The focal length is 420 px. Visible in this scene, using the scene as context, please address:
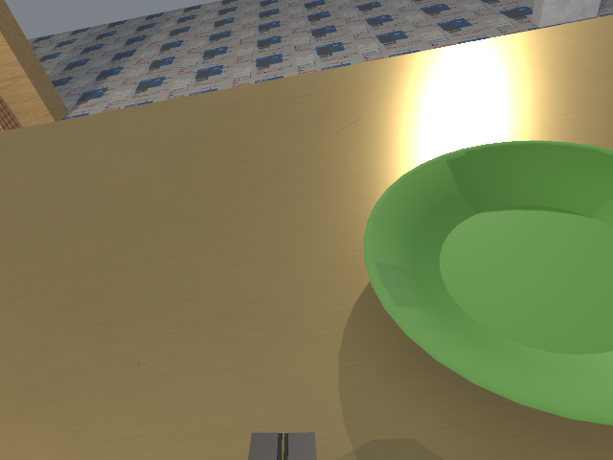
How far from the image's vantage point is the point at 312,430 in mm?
154

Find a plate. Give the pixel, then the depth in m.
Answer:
(506,269), 0.190 m

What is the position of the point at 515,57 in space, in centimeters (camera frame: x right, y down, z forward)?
(18.2, -15.0, 36.4)

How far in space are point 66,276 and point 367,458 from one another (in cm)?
19.6

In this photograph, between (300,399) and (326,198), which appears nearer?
(300,399)

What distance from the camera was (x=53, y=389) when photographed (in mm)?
187

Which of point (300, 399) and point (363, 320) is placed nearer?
point (300, 399)

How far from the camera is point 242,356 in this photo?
18.3 centimetres

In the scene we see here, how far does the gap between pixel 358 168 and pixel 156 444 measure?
0.19 meters

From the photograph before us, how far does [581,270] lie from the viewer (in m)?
0.18

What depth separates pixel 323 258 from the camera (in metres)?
0.22

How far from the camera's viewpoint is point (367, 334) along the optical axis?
18.1 cm

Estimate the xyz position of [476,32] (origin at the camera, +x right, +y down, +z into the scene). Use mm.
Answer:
(961, -1118, 2367)

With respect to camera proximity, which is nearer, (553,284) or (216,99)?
(553,284)

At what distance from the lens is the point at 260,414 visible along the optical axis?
0.16 m

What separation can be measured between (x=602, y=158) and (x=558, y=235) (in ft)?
0.17

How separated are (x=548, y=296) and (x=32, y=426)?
8.76 inches

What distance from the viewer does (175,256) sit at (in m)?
0.24
